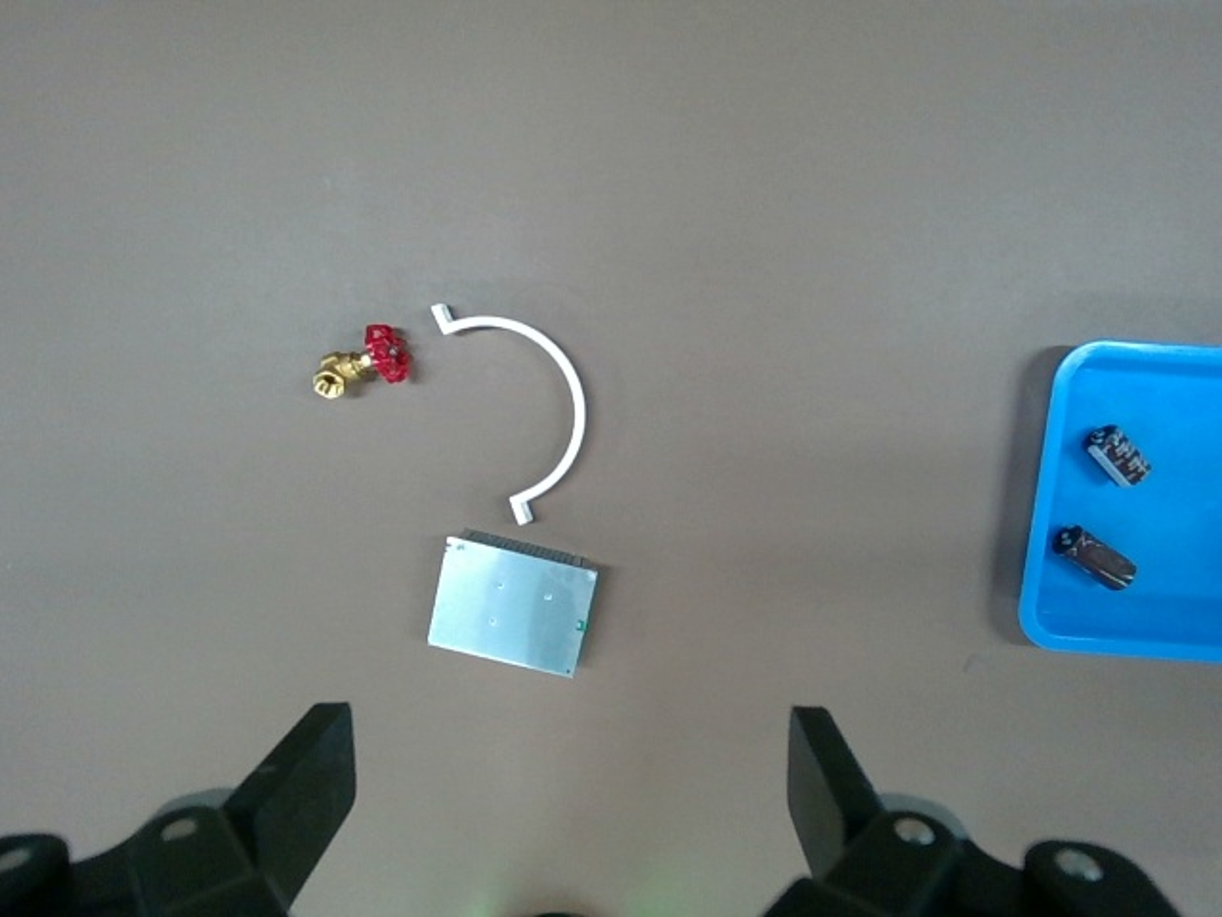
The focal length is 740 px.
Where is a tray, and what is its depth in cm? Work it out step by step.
Location: (1156, 390)
Edge pixels: (1119, 654), (1138, 343)
Span in the image = sqrt((1138 - 1119)^2 + (654 - 343)^2) = 312 px
True span ≈ 26.2 cm
Depth = focal length * true span / span in the image = 740 * 26.2 / 312 = 62.1 cm
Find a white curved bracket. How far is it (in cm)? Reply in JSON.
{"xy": [447, 323], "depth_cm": 62.6}
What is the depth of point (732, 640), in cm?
66.7
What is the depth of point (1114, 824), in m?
0.68
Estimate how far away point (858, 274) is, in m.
0.62
